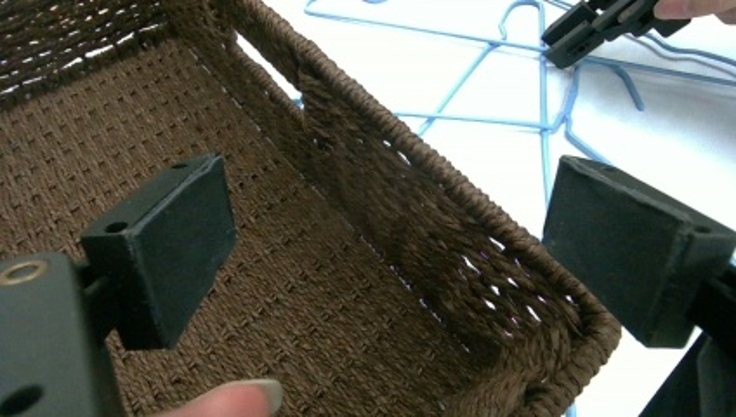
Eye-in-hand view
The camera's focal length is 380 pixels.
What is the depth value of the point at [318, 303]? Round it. About 8 inches.
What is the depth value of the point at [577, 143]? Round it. About 11 inches.
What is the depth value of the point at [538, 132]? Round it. About 11 inches.
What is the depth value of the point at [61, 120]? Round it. About 11 inches.
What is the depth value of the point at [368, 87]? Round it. About 12 inches.
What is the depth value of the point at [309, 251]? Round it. About 9 inches.
